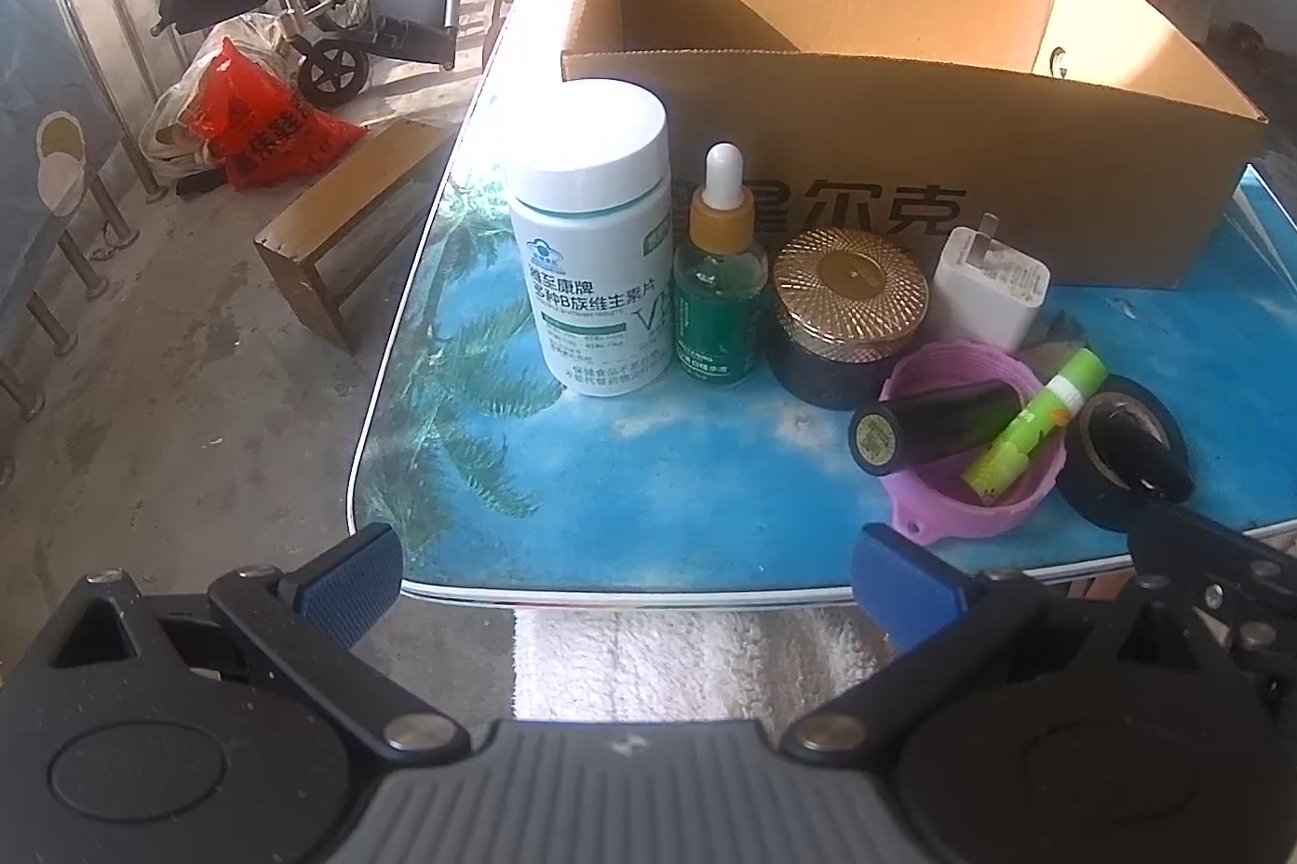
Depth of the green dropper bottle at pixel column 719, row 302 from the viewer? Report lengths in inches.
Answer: 9.1 in
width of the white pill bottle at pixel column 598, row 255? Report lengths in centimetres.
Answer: 5.0 cm
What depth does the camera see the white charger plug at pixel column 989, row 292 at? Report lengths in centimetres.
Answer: 23.3 cm
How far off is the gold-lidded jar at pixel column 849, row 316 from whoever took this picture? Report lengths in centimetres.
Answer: 23.2 cm
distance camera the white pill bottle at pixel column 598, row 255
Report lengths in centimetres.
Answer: 21.1 cm
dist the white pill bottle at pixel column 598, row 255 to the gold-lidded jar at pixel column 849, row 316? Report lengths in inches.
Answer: 3.5 in
